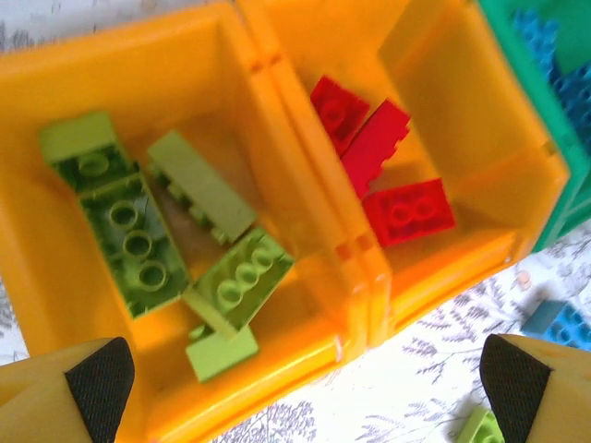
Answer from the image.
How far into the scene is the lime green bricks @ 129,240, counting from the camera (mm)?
approximately 172 millimetres
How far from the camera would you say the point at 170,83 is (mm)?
approximately 176 millimetres
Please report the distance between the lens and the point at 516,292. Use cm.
approximately 25.1 centimetres
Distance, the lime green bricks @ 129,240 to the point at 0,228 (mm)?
approximately 54 millimetres
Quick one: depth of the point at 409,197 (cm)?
approximately 21.9 centimetres
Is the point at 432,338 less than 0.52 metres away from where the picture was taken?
yes
